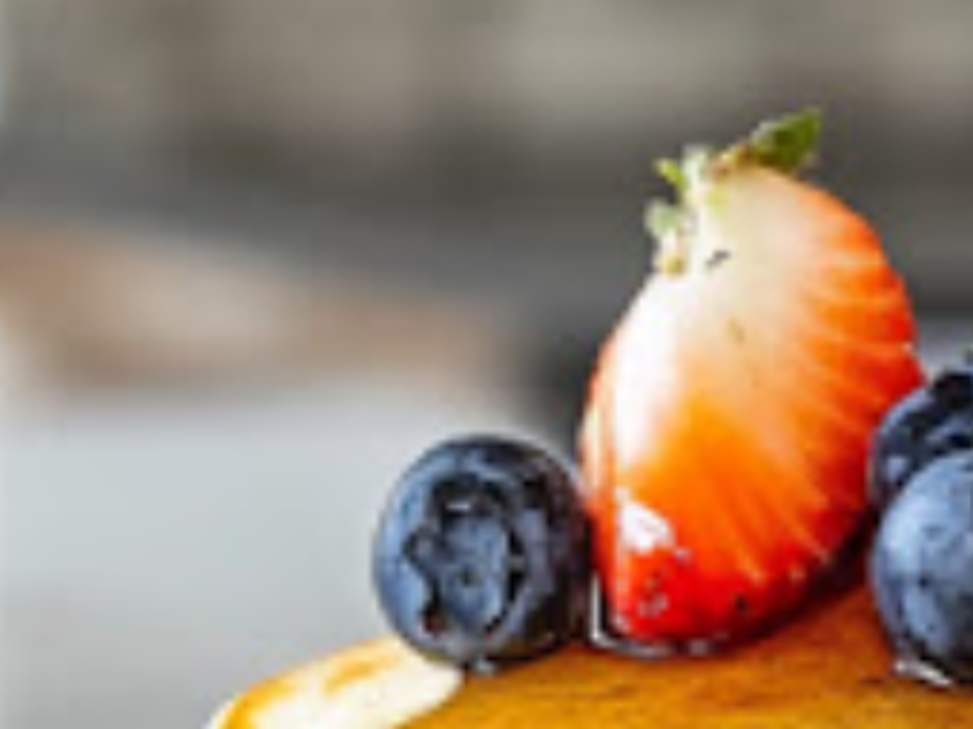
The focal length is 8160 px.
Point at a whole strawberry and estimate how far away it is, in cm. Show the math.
Location: (739, 400)
Opposite edges: (681, 647), (810, 116)
Apparent size = √((810 − 681)² + (647 − 116)²) = 546 px
Real size ≈ 4.0 cm
Depth = focal length × real size ÷ apparent size = 8160 × 4.0 ÷ 546 = 59.8 cm
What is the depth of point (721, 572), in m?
0.596
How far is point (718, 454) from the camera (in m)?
0.597
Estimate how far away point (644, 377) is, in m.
0.605
